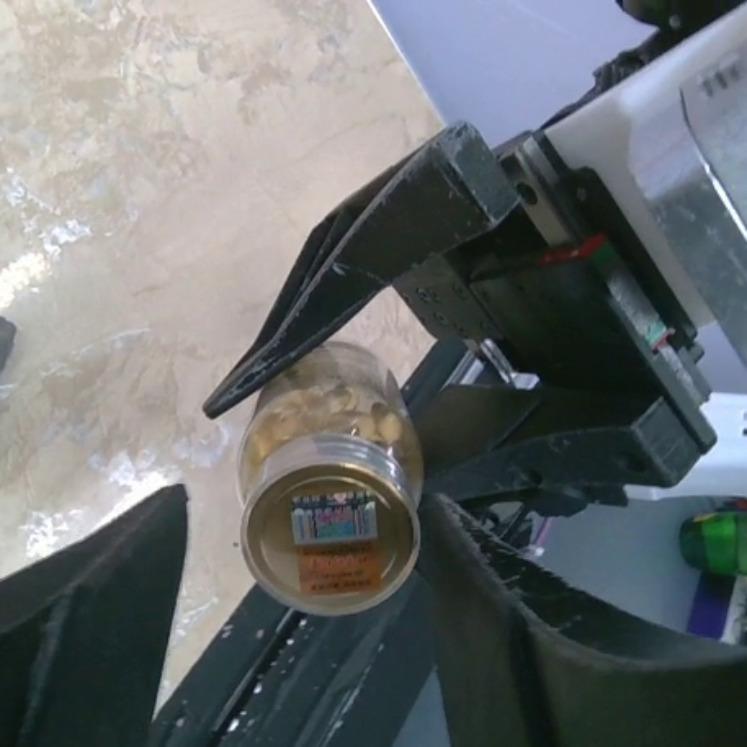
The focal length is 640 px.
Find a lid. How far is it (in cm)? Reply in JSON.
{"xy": [332, 535], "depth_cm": 14.1}
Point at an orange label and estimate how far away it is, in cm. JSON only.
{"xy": [344, 568], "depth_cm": 14.3}
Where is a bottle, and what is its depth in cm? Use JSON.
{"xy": [332, 473], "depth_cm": 13.7}
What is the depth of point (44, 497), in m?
0.326
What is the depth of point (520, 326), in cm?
17.8
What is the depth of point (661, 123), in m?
0.097
